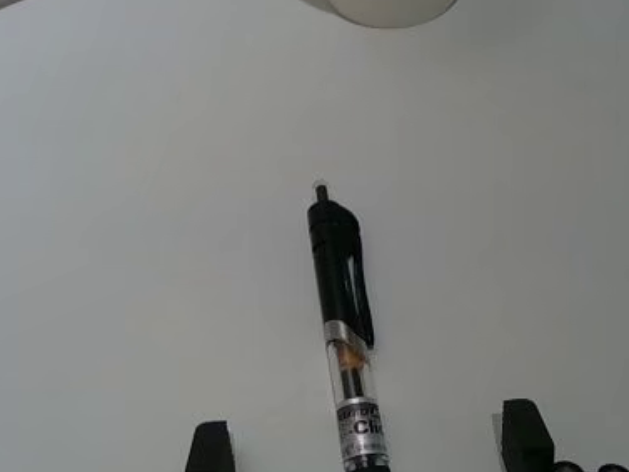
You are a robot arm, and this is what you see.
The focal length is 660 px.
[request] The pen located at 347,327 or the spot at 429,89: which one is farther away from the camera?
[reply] The spot at 429,89
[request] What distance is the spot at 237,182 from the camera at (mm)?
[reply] 223mm
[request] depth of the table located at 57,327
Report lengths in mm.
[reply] 198mm
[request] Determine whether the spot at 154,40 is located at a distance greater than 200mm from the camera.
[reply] Yes
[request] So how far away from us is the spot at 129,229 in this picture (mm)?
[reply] 213mm
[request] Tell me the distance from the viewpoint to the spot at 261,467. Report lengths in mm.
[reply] 185mm
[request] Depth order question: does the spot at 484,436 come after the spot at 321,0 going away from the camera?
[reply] No
